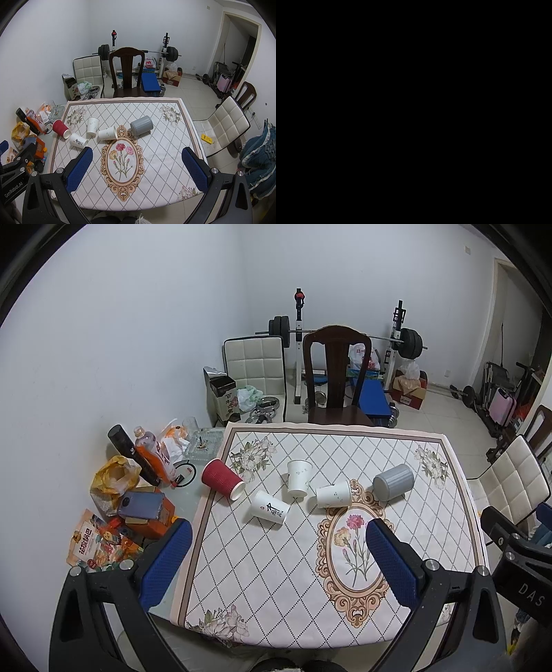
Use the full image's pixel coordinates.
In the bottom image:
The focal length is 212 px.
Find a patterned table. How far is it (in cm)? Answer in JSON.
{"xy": [276, 569], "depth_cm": 46.1}
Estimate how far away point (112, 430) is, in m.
0.457
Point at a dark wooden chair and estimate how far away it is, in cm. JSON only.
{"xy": [336, 375], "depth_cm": 119.1}
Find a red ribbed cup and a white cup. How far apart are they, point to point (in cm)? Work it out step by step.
Red ribbed cup: pixel (222, 478), depth ~ 55.9 cm
White cup: pixel (298, 478), depth ~ 55.6 cm
Difference across the image ~ 20.4 cm
Depth difference = 55.9 - 55.6 = 0.3 cm
Total distance = sqrt(difference across the image**2 + depth difference**2) = sqrt(20.4**2 + 0.3**2) = 20.4 cm
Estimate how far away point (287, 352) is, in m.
2.080
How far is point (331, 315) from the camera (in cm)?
180.7
